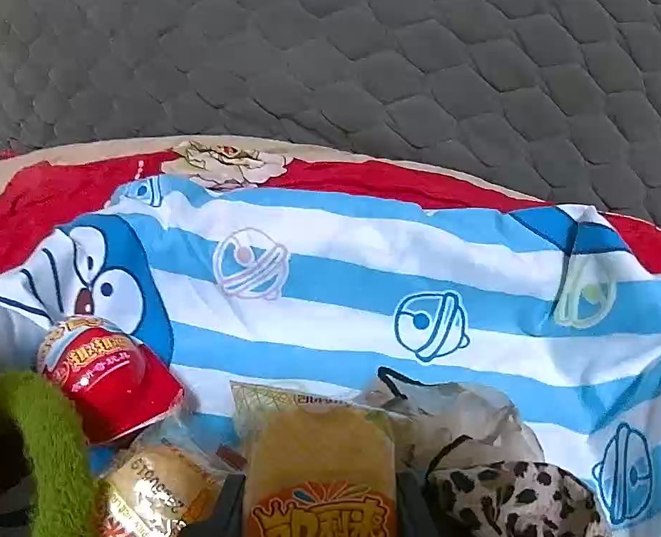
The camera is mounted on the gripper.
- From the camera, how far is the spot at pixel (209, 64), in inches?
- Approximately 15.8 in.
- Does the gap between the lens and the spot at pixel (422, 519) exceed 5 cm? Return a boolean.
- true
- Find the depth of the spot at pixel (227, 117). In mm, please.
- I'd say 426 mm.
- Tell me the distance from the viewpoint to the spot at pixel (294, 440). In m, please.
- It's 0.104 m away.
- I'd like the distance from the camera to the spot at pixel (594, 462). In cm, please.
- Its depth is about 14.1 cm.
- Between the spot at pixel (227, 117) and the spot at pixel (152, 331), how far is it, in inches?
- Just about 11.6 in.
